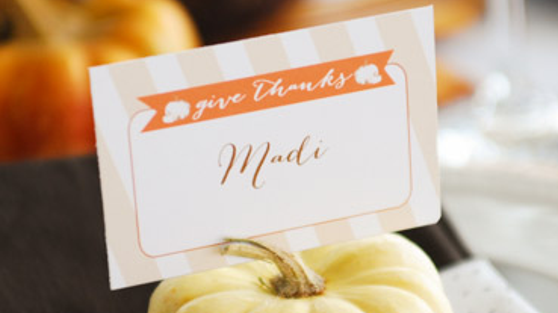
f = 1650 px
- Does the camera see the spot at pixel (x=337, y=3) at a greater distance than the pumpkin stem located at (x=285, y=263)? Return a boolean.
- true
- Distance from camera to the orange mini pumpkin located at (x=56, y=62) minus distance to the spot at pixel (x=421, y=271): what is it? In mm, please.
- 210 millimeters
- Need to know the nearer one: the spot at pixel (x=0, y=94) or the striped place card located at (x=268, y=144).
- the striped place card located at (x=268, y=144)
- What depth does the camera see the spot at pixel (x=279, y=238) at? In mm, please.
- 373 millimeters
